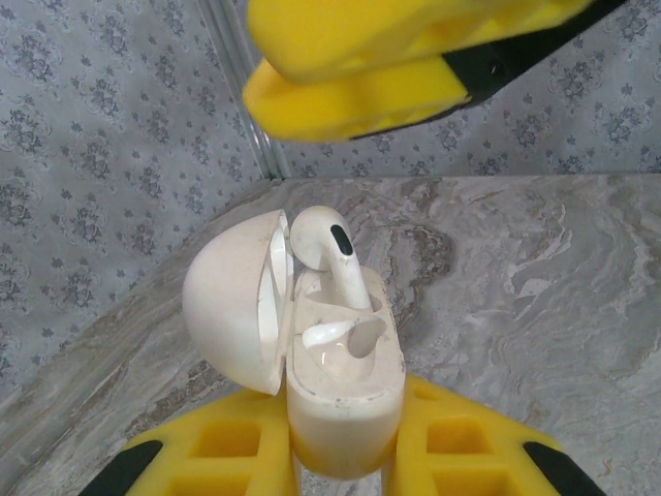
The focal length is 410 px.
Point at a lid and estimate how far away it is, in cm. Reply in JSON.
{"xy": [240, 279], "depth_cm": 6.7}
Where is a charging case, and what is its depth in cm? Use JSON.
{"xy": [258, 326], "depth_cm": 6.3}
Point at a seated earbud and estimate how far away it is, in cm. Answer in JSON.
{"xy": [320, 240], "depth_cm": 8.1}
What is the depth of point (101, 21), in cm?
53.5
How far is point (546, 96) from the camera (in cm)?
55.7
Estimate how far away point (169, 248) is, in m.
0.647
